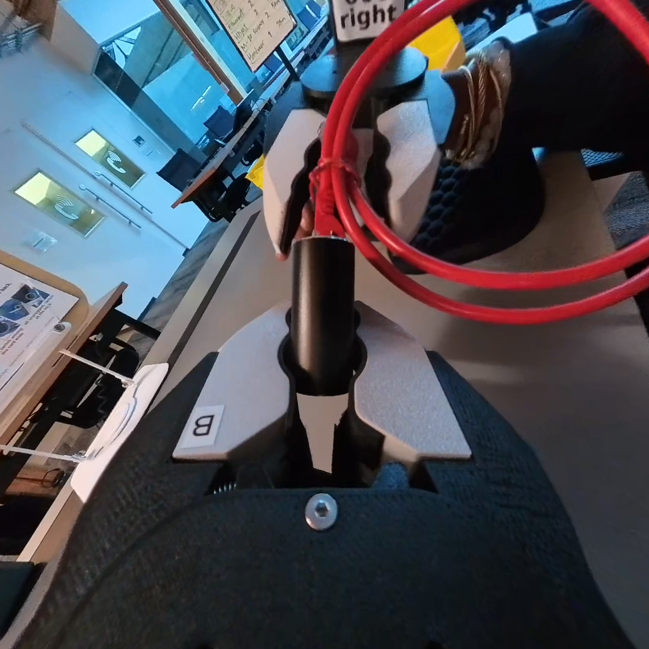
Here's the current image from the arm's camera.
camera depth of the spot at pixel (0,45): 3220 mm.
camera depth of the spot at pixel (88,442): 2742 mm.
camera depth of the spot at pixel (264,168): 140 mm.
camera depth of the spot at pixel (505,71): 198 mm.
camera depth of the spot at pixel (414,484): 65 mm.
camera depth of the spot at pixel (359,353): 97 mm.
